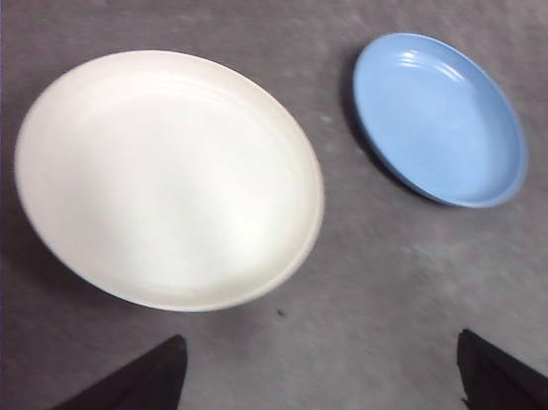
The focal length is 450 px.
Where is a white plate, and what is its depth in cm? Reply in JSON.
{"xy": [168, 178], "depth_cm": 33.3}
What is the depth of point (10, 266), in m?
0.273
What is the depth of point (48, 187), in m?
0.286
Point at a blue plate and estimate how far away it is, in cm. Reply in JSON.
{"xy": [439, 118], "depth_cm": 47.9}
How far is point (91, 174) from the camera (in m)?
0.312
